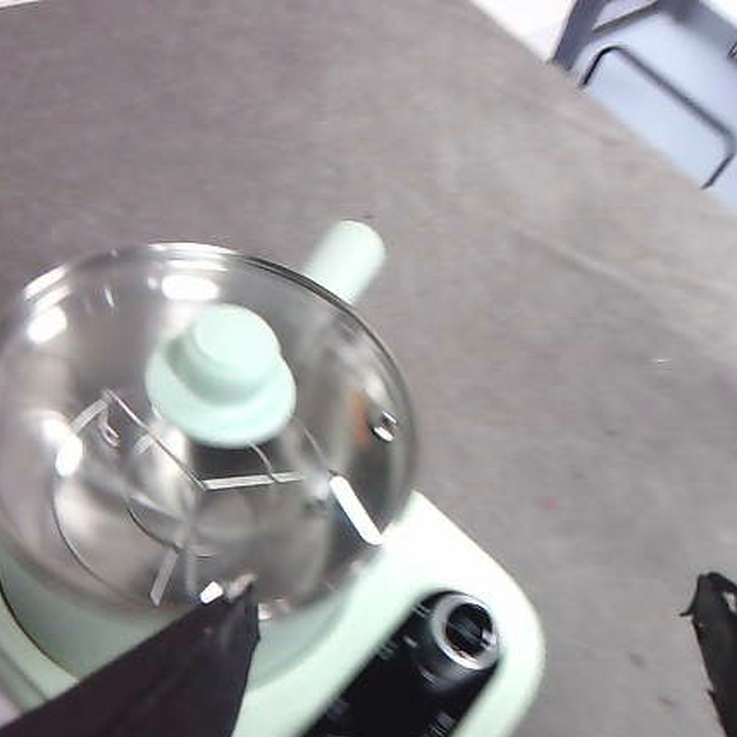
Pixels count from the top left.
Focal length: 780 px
State the distance between the gripper fingertips and the lid at pixel (186, 421). Measure in meters. -> 0.174 m
